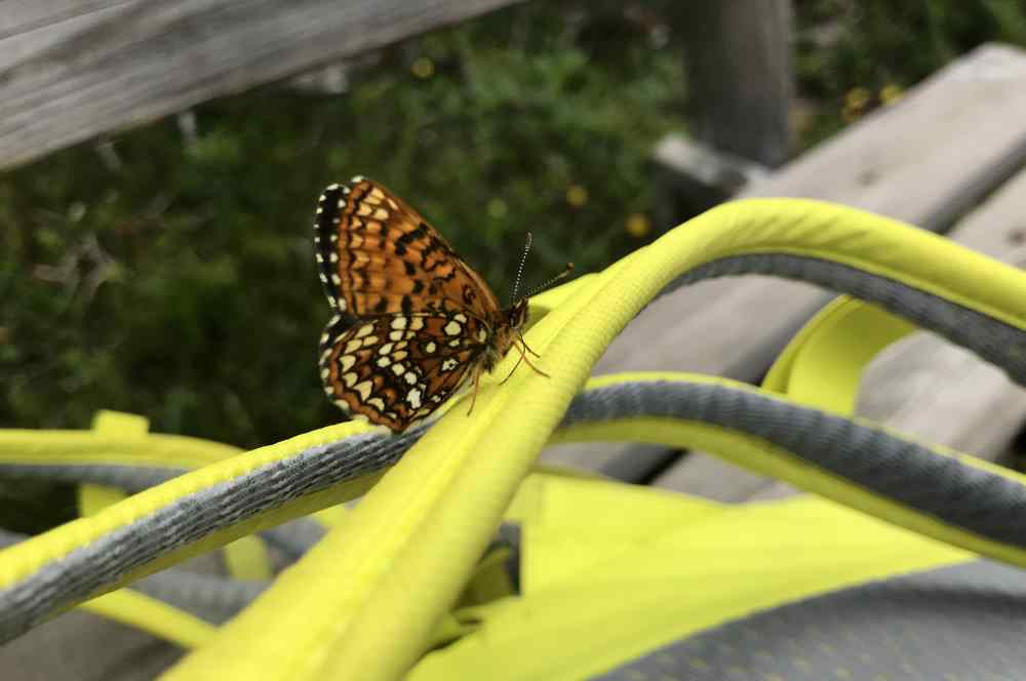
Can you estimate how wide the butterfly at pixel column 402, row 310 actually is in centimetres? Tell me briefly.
Close to 2.2 centimetres.

